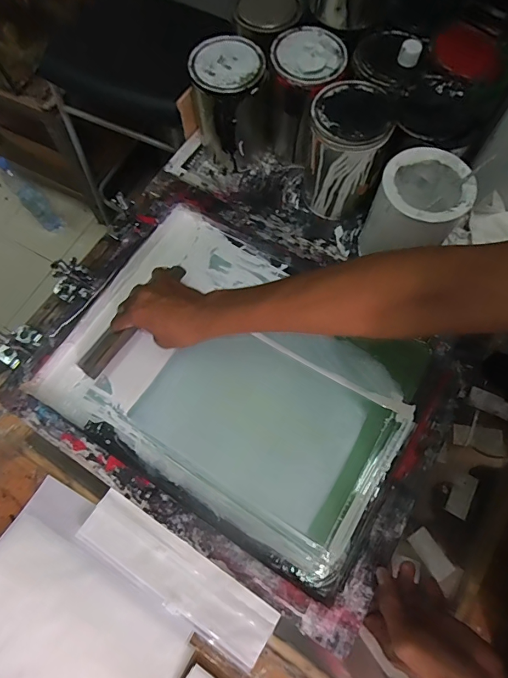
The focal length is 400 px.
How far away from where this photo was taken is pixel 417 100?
1.692ft

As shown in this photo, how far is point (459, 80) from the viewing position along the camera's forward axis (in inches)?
20.62

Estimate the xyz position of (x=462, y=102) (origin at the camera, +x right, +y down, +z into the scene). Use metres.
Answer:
(0.271, -0.306, 0.522)

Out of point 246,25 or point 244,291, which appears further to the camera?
point 246,25

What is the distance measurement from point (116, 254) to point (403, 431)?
1.510 ft

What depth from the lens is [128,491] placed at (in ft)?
1.52

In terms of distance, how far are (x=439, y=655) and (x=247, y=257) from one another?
0.50 meters

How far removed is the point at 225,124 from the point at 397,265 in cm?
39.3

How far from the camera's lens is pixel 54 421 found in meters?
0.50

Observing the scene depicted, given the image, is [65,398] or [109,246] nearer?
[65,398]

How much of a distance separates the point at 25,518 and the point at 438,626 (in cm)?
46.9

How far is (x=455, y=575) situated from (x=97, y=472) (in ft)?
1.45

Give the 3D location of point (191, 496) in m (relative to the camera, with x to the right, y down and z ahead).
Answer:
(-0.076, 0.191, 0.488)

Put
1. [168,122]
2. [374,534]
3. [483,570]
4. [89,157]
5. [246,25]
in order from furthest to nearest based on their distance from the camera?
[89,157]
[168,122]
[246,25]
[483,570]
[374,534]

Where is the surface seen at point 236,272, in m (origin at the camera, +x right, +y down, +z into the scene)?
(-0.026, -0.099, 0.597)

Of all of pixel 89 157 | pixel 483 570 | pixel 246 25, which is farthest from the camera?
pixel 89 157

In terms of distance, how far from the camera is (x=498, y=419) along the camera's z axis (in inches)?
20.84

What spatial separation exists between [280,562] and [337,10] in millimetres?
707

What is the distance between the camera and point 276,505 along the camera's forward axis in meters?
0.47

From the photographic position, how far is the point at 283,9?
0.62 meters

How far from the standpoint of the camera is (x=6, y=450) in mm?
529

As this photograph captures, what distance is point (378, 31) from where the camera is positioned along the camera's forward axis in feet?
1.85

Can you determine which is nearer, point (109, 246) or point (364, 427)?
point (364, 427)
